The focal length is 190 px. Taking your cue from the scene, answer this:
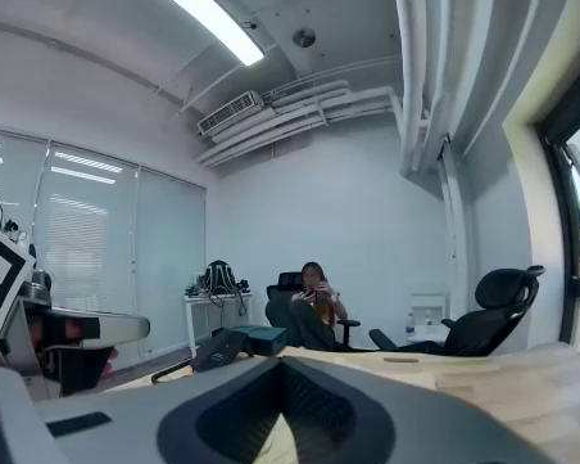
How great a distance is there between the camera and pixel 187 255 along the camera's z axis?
2511 mm

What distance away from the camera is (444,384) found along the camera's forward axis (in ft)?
1.068

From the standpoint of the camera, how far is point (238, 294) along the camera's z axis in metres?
2.137

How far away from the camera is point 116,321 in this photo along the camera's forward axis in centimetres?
12.4

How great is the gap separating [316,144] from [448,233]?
1840 millimetres

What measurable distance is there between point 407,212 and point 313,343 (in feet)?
5.269

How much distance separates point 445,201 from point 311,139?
177.7 cm

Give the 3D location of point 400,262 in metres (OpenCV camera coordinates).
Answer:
(1.109, 0.280, 1.776)

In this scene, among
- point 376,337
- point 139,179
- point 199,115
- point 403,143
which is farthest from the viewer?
point 199,115

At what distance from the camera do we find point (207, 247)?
2904mm

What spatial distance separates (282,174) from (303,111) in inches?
33.16

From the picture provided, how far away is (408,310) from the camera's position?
1.642m

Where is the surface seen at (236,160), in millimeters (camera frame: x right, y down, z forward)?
(-860, -1199, 3089)

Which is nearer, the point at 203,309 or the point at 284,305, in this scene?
the point at 284,305

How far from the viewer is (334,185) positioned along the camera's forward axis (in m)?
2.251

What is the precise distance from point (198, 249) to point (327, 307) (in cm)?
210.5

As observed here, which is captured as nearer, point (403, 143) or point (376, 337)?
point (376, 337)

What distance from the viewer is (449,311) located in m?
1.418

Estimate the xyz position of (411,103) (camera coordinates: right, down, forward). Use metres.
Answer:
(0.730, -0.798, 0.995)

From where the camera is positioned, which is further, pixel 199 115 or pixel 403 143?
pixel 199 115

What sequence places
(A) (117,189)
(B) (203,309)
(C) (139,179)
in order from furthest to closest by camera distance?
(B) (203,309)
(C) (139,179)
(A) (117,189)

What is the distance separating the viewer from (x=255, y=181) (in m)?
2.782

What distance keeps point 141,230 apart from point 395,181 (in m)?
2.954
